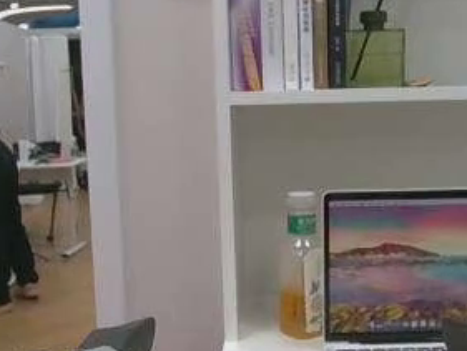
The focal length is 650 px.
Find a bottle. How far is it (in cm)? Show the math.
Location: (303, 257)
Endpoints: (300, 192), (300, 338)
Apparent size = 338 - 192 = 146 px
Physical size: about 20.3 cm
Depth = focal length * physical size / apparent size = 650 * 20.3 / 146 = 90.4 cm
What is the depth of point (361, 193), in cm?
82.8
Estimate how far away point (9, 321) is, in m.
3.28
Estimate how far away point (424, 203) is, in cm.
83.2
